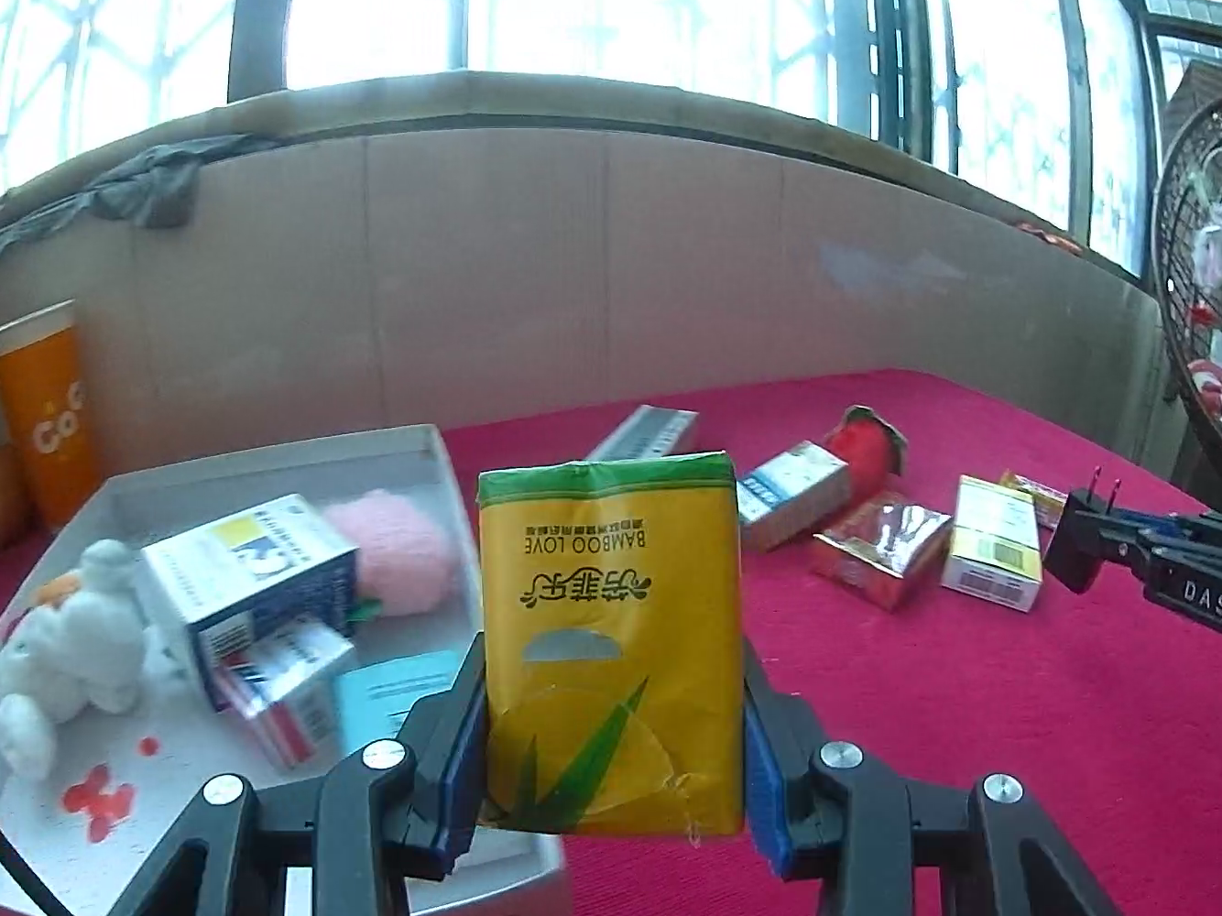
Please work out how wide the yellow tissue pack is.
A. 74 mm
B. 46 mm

B. 46 mm

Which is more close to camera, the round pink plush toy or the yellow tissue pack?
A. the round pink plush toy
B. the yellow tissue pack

B. the yellow tissue pack

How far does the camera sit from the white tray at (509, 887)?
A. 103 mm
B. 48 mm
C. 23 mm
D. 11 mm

A. 103 mm

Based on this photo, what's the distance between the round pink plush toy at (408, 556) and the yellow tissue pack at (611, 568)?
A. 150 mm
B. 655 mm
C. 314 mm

A. 150 mm

